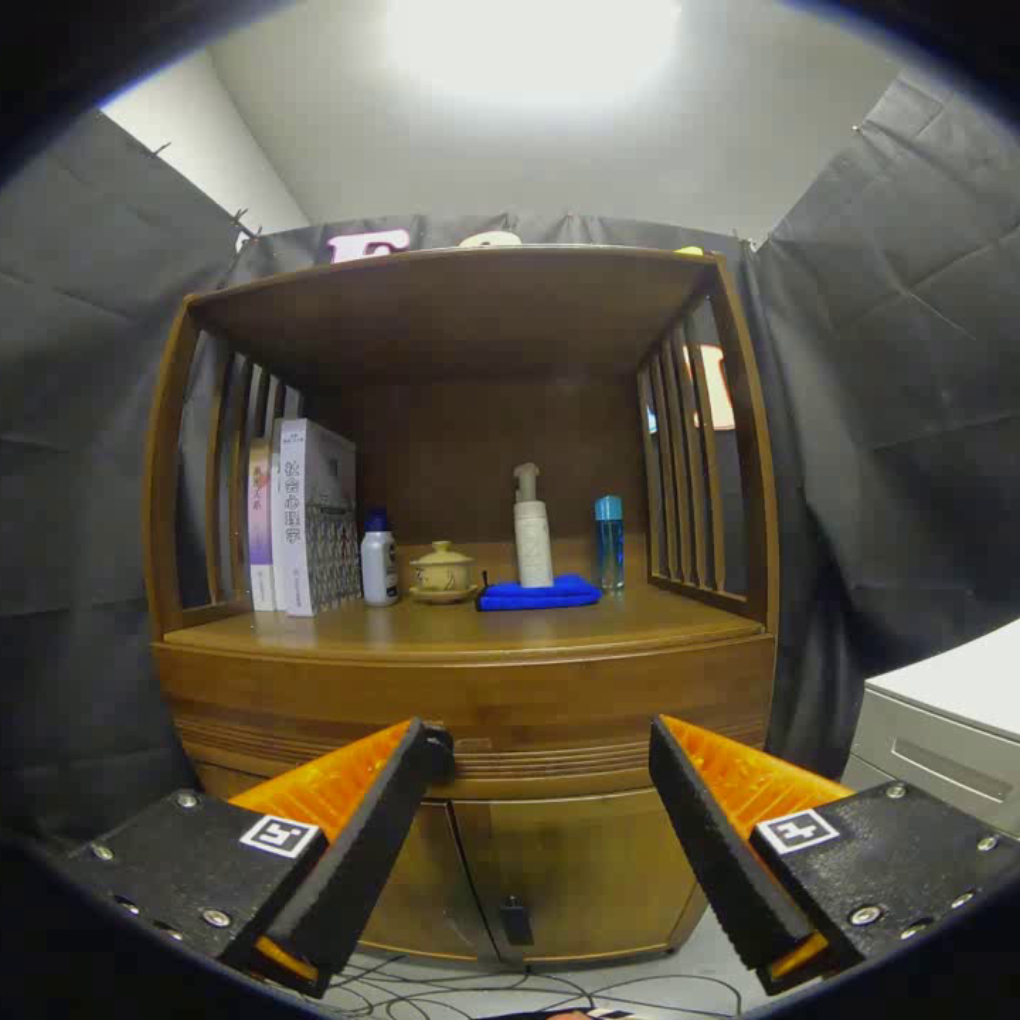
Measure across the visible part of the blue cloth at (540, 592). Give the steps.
Actual size ≈ 13.1 cm
Edges: (480, 597), (597, 588)
Apparent size = √((597 - 480)² + (597 - 588)²) = 117 px
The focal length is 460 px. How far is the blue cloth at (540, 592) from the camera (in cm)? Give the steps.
Distance from the camera = focal length · actual size / apparent size = 460 · 13.1 / 117 = 51.5 cm
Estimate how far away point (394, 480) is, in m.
0.666
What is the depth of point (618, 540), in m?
0.593
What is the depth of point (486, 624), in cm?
43.3
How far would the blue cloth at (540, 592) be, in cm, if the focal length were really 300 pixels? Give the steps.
Distance from the camera = focal length · actual size / apparent size = 300 · 13.1 / 117 = 33.6 cm
